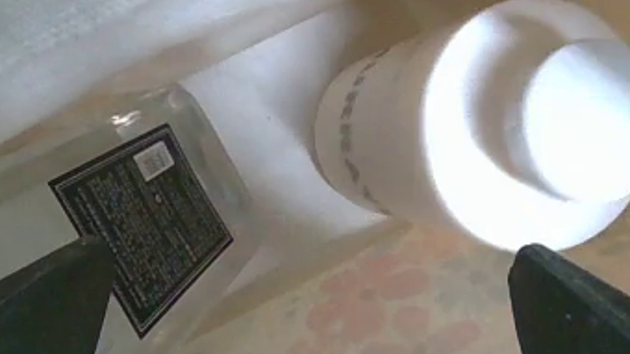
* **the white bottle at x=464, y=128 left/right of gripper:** right
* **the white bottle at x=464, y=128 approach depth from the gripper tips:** 1.6 in
